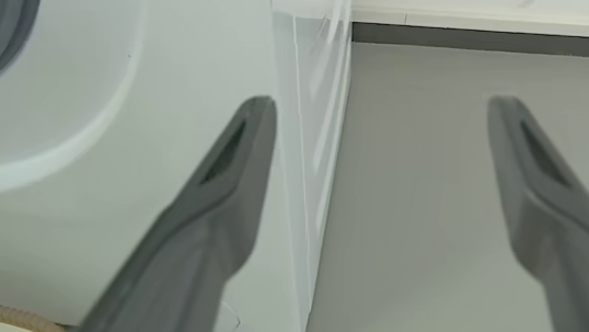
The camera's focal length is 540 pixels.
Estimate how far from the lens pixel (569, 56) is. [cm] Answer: 93.4 cm
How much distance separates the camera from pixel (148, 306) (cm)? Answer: 7.5 cm
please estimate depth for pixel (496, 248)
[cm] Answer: 67.7 cm
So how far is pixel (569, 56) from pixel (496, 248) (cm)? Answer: 47.4 cm
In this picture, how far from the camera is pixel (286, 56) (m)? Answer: 0.341 m
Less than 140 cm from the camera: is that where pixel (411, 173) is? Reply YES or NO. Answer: YES
